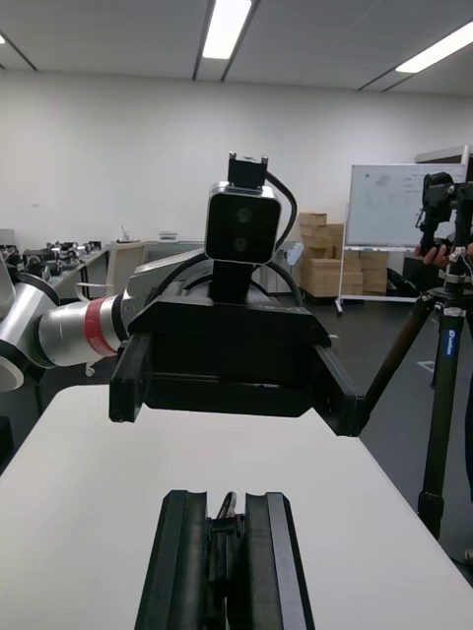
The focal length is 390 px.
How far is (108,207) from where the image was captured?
500.0 cm

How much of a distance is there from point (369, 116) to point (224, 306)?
5883 mm

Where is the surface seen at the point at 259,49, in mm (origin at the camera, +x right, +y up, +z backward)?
(303, 2830, -4065)

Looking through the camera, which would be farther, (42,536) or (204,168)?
(204,168)

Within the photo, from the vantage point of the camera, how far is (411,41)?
386.5cm

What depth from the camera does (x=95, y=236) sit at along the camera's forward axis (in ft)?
16.55

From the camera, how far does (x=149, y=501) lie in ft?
2.17

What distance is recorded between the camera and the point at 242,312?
8.56 inches

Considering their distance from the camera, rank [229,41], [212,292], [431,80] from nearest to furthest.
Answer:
1. [212,292]
2. [229,41]
3. [431,80]

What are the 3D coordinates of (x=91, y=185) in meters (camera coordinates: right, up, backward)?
(-1.791, 1.675, -4.937)

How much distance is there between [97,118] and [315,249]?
3248mm

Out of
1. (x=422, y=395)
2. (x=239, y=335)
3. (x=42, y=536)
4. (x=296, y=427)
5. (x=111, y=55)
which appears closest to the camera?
(x=239, y=335)

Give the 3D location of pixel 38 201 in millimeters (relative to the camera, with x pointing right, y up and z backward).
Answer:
(-2453, 1469, -4911)

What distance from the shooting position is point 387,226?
4.66 meters

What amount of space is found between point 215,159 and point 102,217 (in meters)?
1.64

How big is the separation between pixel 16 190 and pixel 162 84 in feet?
7.47

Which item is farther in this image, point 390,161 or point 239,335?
point 390,161

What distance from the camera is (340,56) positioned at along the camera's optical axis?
4.21 metres

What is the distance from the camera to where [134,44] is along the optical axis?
157.21 inches

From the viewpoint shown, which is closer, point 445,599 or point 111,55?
point 445,599

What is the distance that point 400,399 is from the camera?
2.80m

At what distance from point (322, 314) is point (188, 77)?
3405 millimetres

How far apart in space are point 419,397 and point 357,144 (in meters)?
3.75
